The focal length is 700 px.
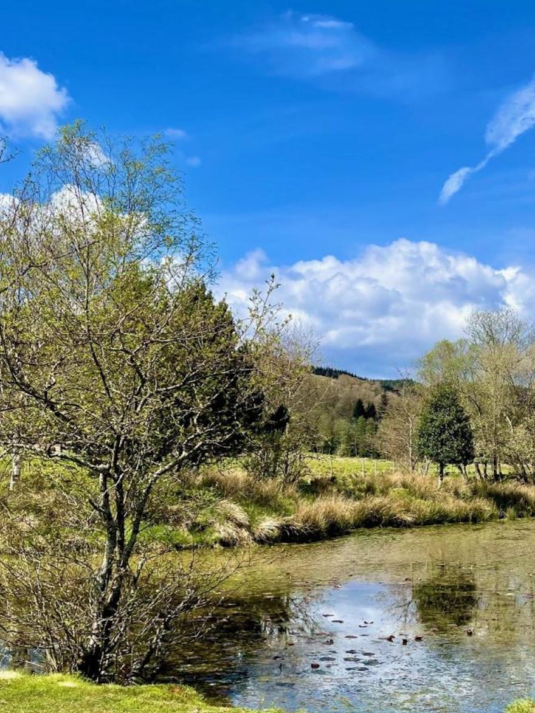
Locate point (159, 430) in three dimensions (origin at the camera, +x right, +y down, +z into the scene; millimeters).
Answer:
(-1526, 1062, 9981)

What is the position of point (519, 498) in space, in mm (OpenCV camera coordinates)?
(14880, 8410, 40260)

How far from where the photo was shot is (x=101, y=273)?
1060cm

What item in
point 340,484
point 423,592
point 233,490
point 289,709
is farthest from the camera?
point 340,484

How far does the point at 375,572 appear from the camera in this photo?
69.3 ft

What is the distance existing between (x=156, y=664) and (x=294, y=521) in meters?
17.8

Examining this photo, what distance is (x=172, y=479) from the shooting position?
1164 centimetres

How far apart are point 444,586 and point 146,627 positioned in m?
11.7

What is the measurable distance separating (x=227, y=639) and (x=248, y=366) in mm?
6059

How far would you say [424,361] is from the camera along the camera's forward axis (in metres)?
63.4

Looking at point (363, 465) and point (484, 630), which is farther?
point (363, 465)

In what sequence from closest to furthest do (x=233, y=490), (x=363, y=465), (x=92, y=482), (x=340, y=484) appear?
(x=92, y=482) < (x=233, y=490) < (x=340, y=484) < (x=363, y=465)

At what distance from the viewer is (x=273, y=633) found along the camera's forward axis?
1364 cm

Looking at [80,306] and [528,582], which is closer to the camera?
[80,306]

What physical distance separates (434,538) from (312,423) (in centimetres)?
1237

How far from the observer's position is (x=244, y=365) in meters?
10.3

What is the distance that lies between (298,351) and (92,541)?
22.7m

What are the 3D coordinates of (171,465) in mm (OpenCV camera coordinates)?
(-1311, 1508, 9538)

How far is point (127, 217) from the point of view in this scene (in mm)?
14613

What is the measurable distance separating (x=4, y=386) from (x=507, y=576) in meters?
16.9

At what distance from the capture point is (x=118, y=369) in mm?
9608

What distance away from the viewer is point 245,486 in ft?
96.3
